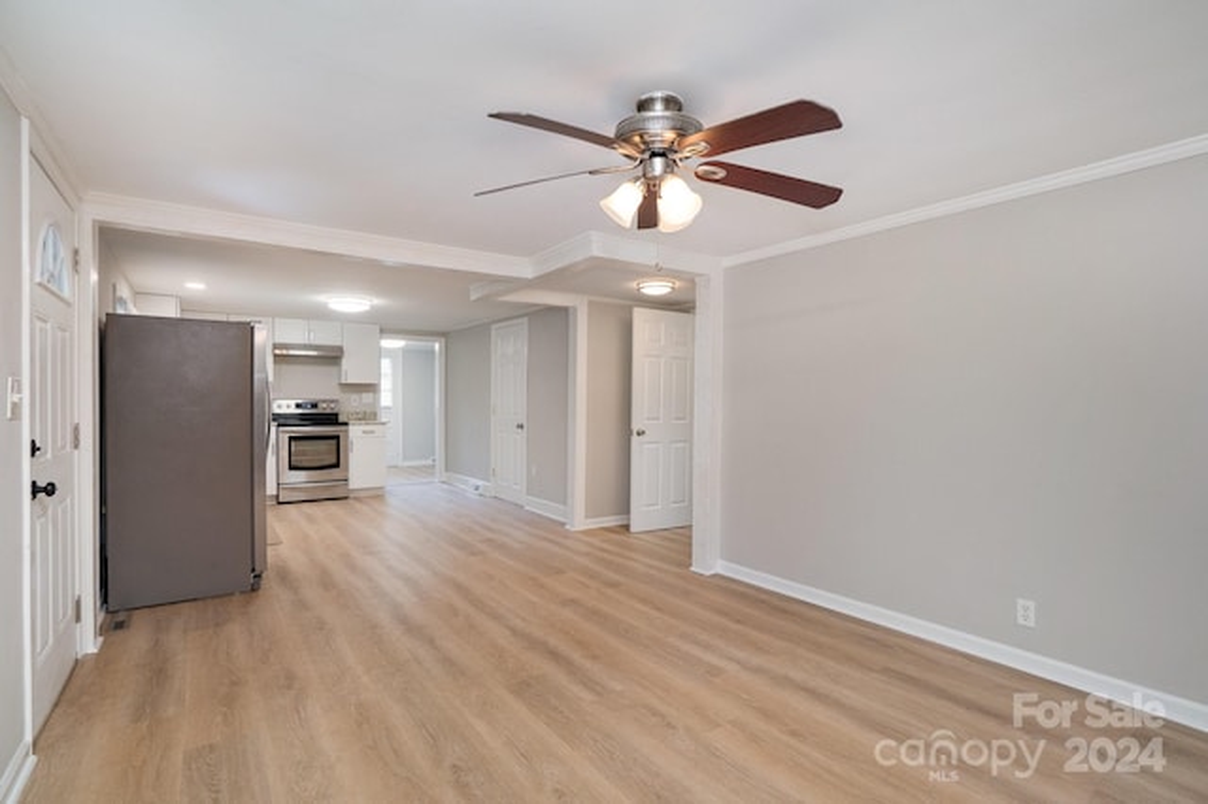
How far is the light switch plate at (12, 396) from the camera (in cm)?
192.7
